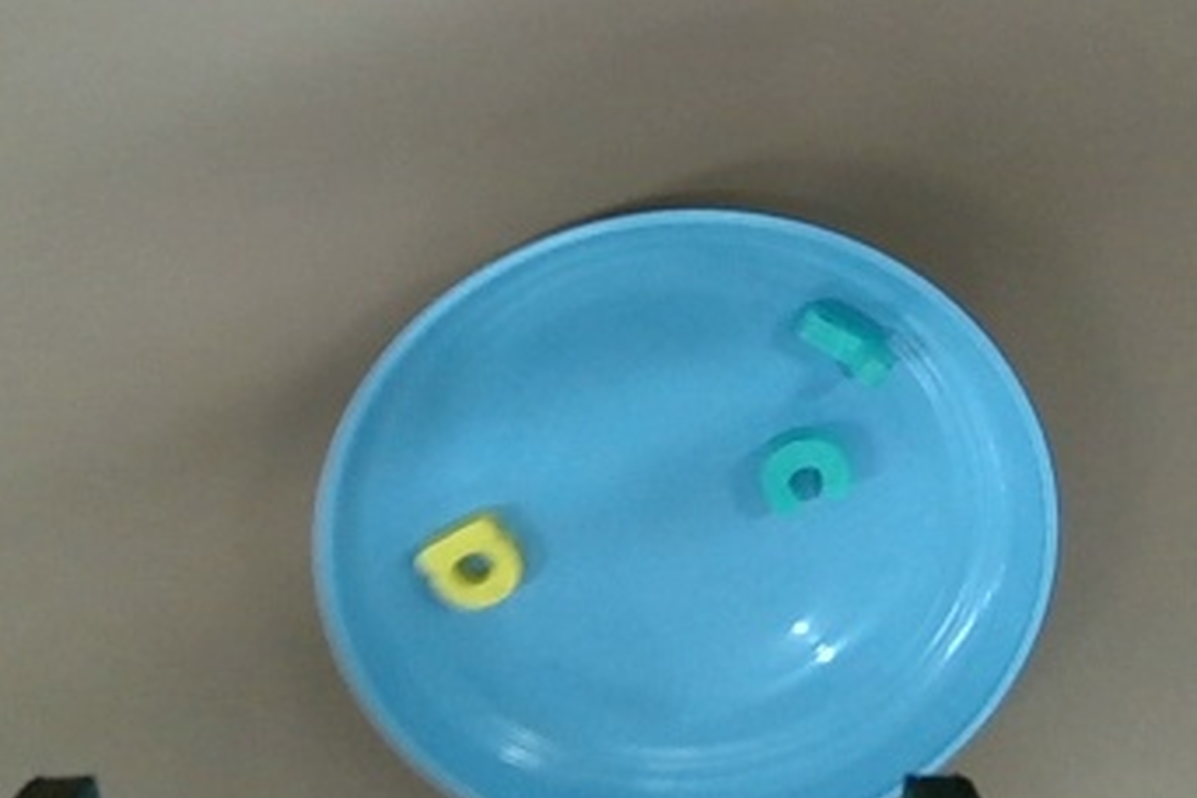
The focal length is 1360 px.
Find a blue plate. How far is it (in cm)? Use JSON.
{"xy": [715, 670], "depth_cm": 39.7}
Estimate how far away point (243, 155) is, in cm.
34.9
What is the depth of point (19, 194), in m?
0.35
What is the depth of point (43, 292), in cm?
36.0
